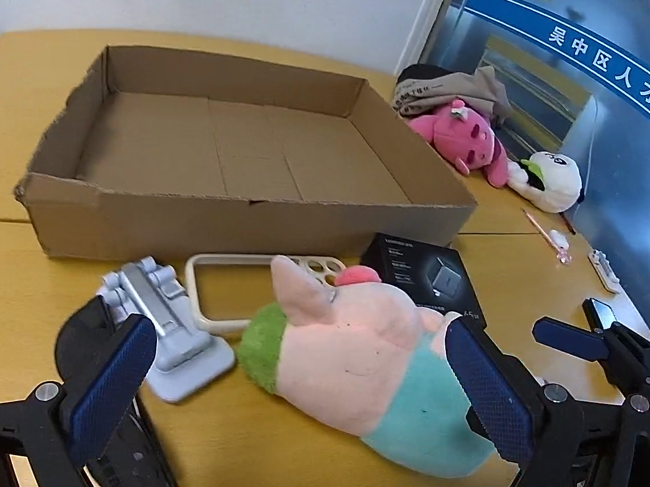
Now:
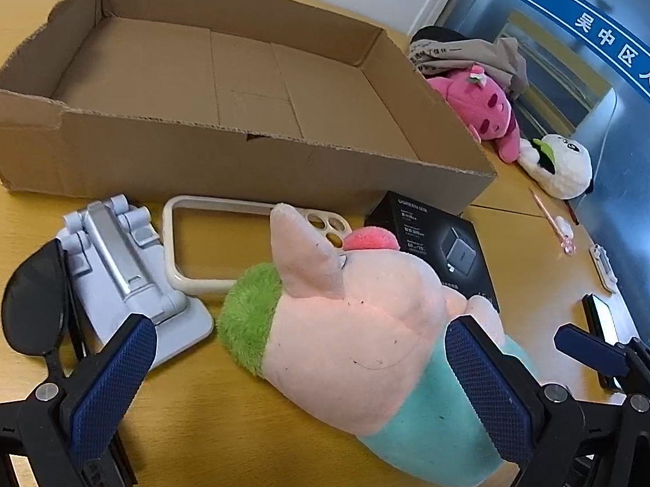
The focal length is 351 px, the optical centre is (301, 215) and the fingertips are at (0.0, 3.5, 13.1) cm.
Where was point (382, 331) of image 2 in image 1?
[366, 345]
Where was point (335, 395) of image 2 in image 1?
[335, 400]
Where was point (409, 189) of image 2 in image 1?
[396, 229]
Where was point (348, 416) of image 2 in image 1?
[347, 416]
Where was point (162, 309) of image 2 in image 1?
[192, 347]
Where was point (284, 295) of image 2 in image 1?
[288, 325]
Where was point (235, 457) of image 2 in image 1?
[260, 464]
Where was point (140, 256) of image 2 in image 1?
[170, 305]
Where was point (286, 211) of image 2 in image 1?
[282, 259]
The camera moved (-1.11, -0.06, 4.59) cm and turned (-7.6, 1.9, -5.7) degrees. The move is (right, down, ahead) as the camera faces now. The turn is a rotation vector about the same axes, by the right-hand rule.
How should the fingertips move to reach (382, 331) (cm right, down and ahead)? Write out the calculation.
Match in image 1: (366, 345)
Lens distortion: small
Without the rotation = (366, 345) rotated by (7.6, -1.9, 5.7) degrees = (341, 299)
Shift in x = 341 - 382 = -41 px
Pixels from centre = 341 - 301 = 40 px
Depth = (focal length * move right - pixels from centre * move ahead) / shift = (351 * (-1.11) - 40 * 4.59) / (-41) = (-389.61 - 183.6) / (-41) = -573.21 / (-41) = 14.0 cm
Right of the camera ~ 3.4 cm
Down from the camera ~ 4.9 cm
From the fingertips = (right, down, depth) - fingertips = (3.4, 4.9, 14.0) - (0.0, 3.5, 13.1) = (3.4, 1.4, 0.9) cm
Would closing now pinch that exact spot? maybe
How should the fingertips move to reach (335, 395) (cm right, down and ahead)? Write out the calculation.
Match in image 1: (335, 400)
Lens distortion: too large to triangulate
Estimated depth ~ 14.0 cm
Right of the camera ~ 1.5 cm
Down from the camera ~ 8.0 cm
From the fingertips = (right, down, depth) - fingertips = (1.5, 8.0, 14.0) - (0.0, 3.5, 13.1) = (1.5, 4.5, 0.9) cm
Would closing now pinch that exact spot? no
